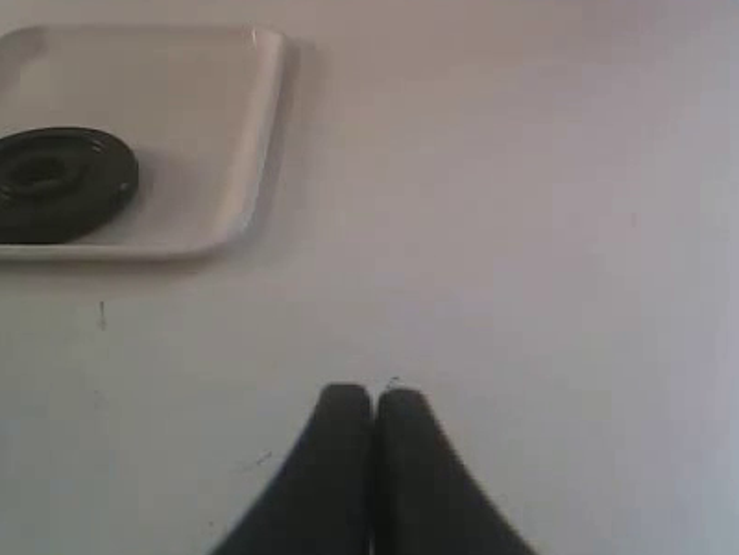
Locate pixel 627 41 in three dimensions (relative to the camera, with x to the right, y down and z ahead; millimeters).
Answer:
(169, -155, 588)

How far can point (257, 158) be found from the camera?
48.5 centimetres

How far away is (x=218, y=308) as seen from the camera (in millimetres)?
392

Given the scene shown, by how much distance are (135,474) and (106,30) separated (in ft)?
1.290

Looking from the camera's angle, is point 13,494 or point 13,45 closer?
point 13,494

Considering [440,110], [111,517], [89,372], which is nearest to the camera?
[111,517]

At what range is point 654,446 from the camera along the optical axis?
0.327 meters

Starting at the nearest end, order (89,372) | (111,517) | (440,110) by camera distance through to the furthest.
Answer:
(111,517) < (89,372) < (440,110)

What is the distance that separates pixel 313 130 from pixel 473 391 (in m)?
0.214

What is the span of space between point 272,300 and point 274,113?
0.167 m

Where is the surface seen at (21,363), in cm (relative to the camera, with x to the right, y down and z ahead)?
(-13.9, 3.4, 37.0)

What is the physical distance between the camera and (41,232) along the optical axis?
16.90 inches

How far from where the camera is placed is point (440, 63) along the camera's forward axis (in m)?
0.571

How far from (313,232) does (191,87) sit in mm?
175

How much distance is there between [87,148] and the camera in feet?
1.554

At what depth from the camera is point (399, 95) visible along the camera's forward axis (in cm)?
53.9

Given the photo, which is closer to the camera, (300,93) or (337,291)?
(337,291)

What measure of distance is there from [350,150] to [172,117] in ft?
0.368

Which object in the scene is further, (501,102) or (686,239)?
(501,102)

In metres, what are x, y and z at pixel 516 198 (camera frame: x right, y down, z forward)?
(0.073, -0.039, 0.450)

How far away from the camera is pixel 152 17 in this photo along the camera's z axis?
642 millimetres

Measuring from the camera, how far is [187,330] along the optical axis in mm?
381

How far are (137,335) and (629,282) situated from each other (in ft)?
0.689
